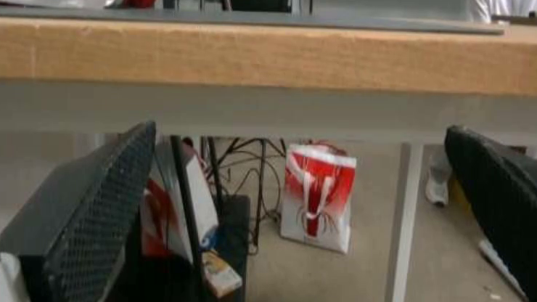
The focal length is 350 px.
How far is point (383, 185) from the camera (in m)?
2.08
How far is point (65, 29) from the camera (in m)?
0.16
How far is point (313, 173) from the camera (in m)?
1.47
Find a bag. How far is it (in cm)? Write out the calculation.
Pixel: (319, 171)
Endpoints: (284, 194), (350, 199)
Size in the image = √((350 − 284)² + (199 − 194)²) = 66 px
Actual size ≈ 27.6 cm
Depth = focal length × actual size / size in the image = 350 × 27.6 / 66 = 146.4 cm
